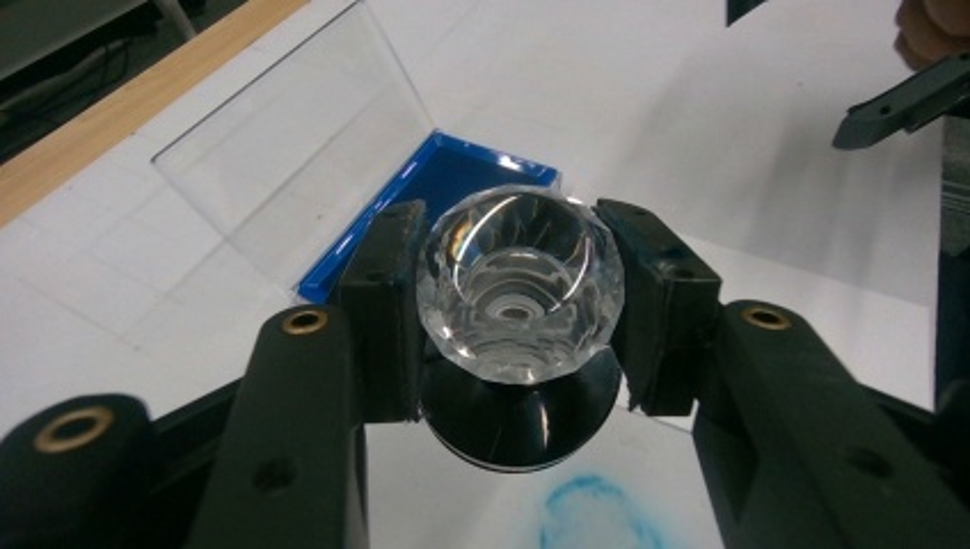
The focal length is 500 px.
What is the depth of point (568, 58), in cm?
37.3
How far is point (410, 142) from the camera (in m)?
0.307
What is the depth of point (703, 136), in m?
0.314
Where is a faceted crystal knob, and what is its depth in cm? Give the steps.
Pixel: (520, 268)
Edge pixels: (419, 284), (621, 284)
Size in the image = 621 - 419 = 202 px
True size ≈ 3.5 cm
Depth = focal length * true size / size in the image = 500 * 3.5 / 202 = 8.7 cm
